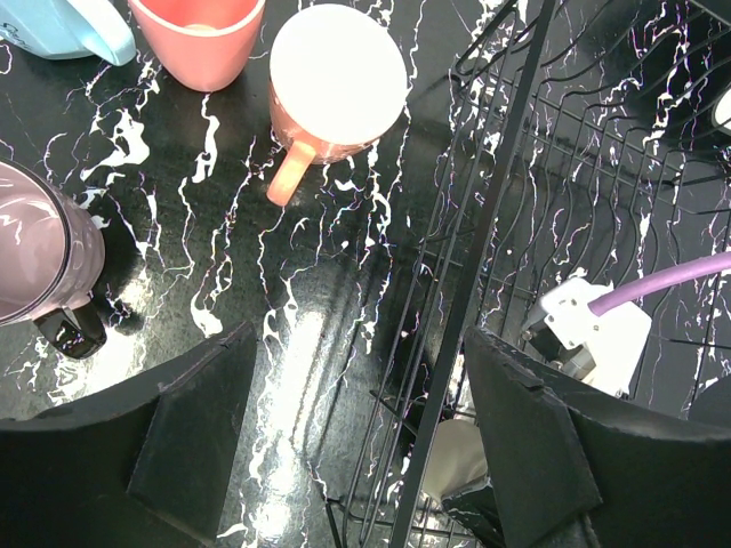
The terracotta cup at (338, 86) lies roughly 17 centimeters from the fingertips.
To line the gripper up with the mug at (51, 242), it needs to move 21 centimeters to the left.
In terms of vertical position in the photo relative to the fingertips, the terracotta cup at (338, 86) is further up.
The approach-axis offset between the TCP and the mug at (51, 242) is 13 centimeters.
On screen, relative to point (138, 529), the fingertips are higher.
